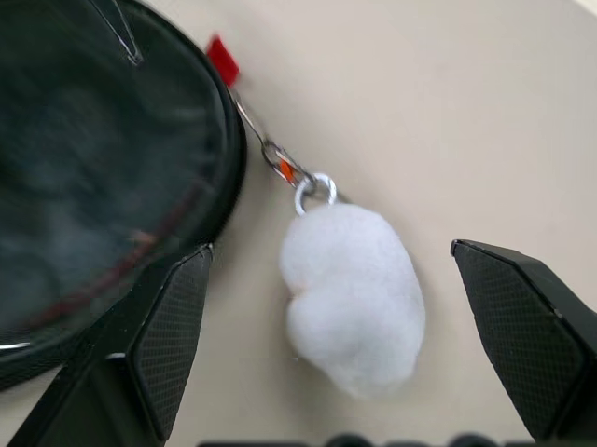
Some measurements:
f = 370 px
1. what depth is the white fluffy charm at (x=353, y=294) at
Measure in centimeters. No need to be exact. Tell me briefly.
12 centimetres or so.
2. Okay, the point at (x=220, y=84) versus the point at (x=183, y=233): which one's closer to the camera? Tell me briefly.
The point at (x=183, y=233), I think.
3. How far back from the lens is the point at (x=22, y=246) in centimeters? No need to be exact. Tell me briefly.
About 13 centimetres from the camera.
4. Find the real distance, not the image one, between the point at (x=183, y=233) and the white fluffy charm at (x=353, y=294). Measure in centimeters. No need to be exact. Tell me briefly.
Close to 7 centimetres.
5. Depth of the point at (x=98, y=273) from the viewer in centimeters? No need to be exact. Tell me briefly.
Roughly 13 centimetres.
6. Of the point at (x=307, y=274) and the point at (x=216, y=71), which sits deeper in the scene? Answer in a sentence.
The point at (x=216, y=71) is further away.
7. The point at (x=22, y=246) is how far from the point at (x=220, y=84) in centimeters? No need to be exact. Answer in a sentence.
They're about 10 centimetres apart.
